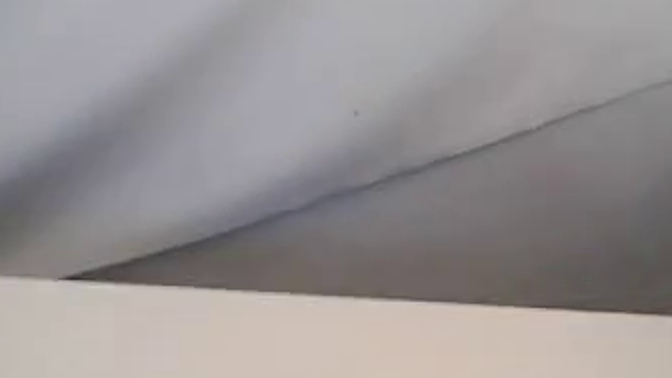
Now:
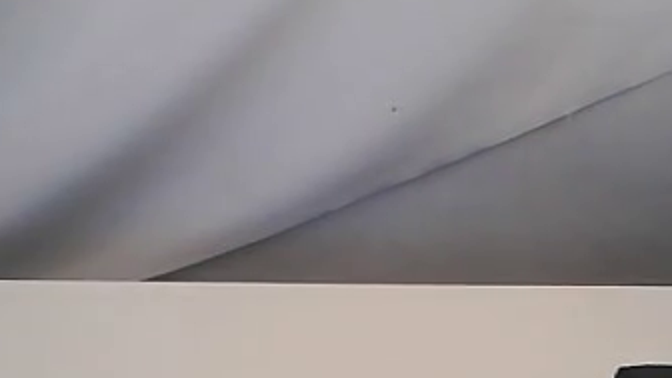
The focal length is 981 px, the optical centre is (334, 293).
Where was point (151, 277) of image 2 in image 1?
[98, 269]
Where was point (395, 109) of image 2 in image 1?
[359, 112]
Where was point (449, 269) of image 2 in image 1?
[404, 276]
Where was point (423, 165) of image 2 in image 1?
[384, 170]
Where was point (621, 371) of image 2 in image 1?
out of view
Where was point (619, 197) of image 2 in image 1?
[579, 214]
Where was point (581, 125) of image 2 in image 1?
[546, 139]
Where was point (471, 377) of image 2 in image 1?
out of view
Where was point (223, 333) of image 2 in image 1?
[170, 343]
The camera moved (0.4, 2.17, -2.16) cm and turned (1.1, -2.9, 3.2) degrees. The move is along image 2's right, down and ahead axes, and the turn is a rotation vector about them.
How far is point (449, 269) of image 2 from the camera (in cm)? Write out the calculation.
Match in image 1: (404, 276)
Lens distortion: small
Without the rotation = (404, 276) rotated by (-1.1, 2.9, -3.2) degrees = (454, 290)
Disparity in y = 290 - 269 = 21 px
Pixels from centre = 290 - 293 = -3 px
Depth = (focal length × move down - pixels from centre × move ahead) / disparity = (981 × 2.17 - (-3) × (-2.16)) / 21 = (2128.77 - 6.48) / 21 = 2122.29 / 21 = 101.1 cm
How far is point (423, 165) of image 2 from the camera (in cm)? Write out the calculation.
Match in image 1: (384, 170)
Lens distortion: small
Without the rotation = (384, 170) rotated by (-1.1, 2.9, -3.2) degrees = (427, 185)
Disparity in y = 185 - 165 = 20 px
Pixels from centre = 185 - 293 = -108 px
Depth = (focal length × move down - pixels from centre × move ahead) / disparity = (981 × 2.17 - (-108) × (-2.16)) / 20 = (2128.77 - 233.28) / 20 = 1895.49 / 20 = 94.8 cm
